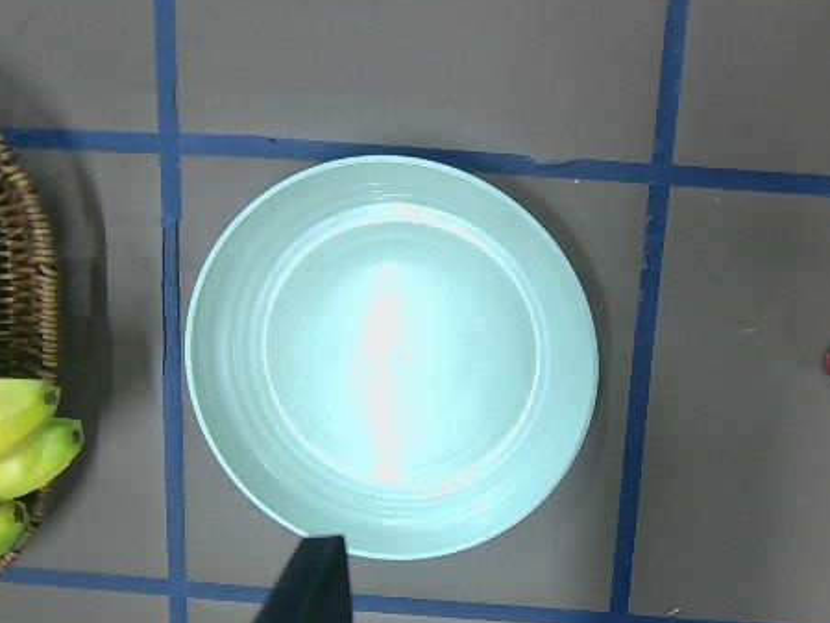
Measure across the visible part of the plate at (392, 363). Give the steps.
Actual size ≈ 19.8 cm
Edges: (197, 287), (587, 426)
Apparent size = √((587 − 197)² + (426 − 287)²) = 414 px
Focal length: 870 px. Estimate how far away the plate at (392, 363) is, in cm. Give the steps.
Depth = focal length × actual size ÷ apparent size = 870 × 19.8 ÷ 414 = 41.6 cm
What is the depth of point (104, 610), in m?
0.474
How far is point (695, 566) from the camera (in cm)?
45.9
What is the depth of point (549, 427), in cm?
43.0
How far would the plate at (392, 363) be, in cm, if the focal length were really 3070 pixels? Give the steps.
Depth = focal length × actual size ÷ apparent size = 3070 × 19.8 ÷ 414 = 146.8 cm
